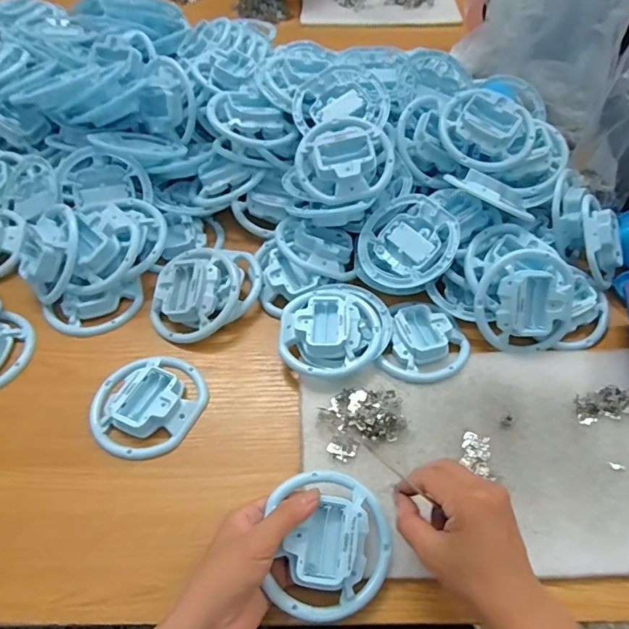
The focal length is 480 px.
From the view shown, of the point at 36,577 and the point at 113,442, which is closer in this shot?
the point at 36,577

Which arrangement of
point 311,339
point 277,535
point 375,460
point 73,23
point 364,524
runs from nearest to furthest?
point 277,535
point 364,524
point 375,460
point 311,339
point 73,23

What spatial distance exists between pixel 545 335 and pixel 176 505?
382 mm

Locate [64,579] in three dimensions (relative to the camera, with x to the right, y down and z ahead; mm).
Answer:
(-193, 207, 371)

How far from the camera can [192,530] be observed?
38.5cm

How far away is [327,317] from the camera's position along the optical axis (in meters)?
0.473

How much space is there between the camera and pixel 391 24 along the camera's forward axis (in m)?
0.958

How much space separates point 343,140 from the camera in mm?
512

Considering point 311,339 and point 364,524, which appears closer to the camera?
point 364,524

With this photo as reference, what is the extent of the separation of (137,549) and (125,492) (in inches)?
2.02

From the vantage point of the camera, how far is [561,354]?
46.4 centimetres

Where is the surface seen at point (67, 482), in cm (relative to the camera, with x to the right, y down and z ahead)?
(-21.2, 14.6, 41.9)

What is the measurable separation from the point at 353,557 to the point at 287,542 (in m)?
0.049

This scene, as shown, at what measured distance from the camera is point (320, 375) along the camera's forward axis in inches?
17.50

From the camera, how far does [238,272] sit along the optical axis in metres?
0.513

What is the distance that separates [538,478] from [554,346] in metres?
0.148

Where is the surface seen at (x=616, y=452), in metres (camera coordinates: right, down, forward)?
(0.269, 0.123, 0.393)

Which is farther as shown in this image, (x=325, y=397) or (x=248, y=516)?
(x=325, y=397)

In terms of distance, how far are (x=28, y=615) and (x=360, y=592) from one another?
249mm

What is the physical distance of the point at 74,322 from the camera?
51.4 centimetres

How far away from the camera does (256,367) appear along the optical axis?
1.574ft

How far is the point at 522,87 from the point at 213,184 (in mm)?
384

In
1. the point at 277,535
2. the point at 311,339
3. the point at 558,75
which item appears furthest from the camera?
the point at 558,75
